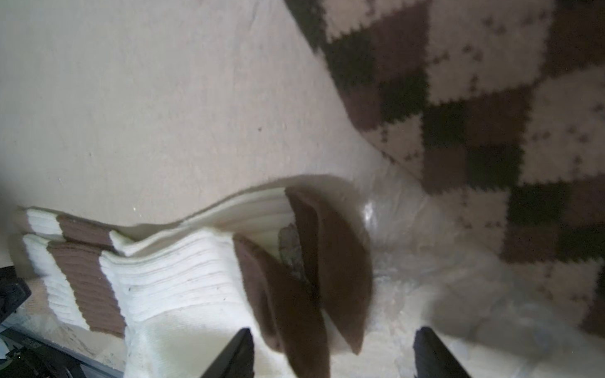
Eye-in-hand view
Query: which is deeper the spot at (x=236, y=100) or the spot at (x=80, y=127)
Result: spot at (x=80, y=127)
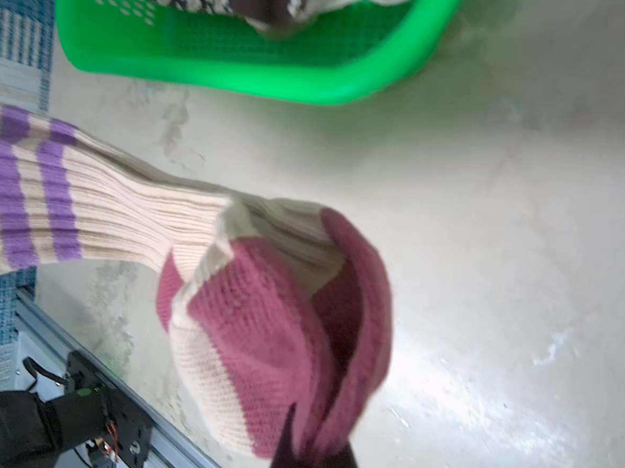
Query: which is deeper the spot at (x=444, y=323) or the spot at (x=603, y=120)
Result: spot at (x=444, y=323)
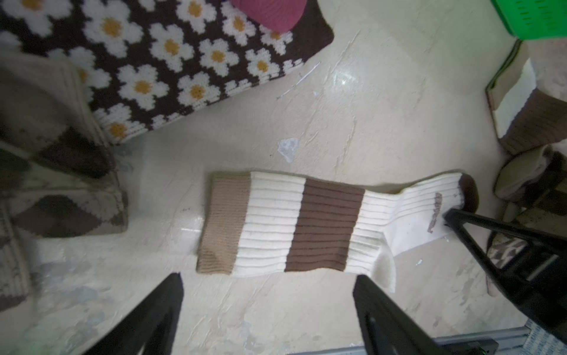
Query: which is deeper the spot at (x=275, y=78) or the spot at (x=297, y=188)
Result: spot at (x=297, y=188)
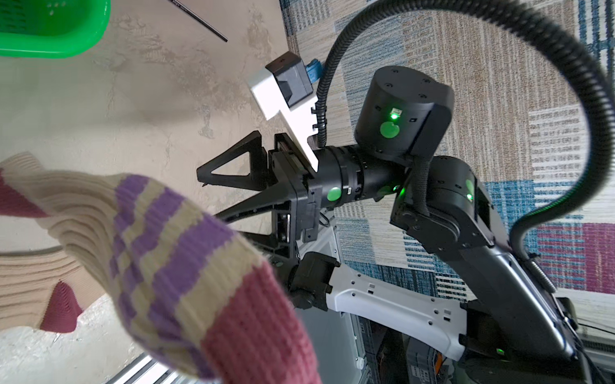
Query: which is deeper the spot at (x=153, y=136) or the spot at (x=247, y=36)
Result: spot at (x=247, y=36)
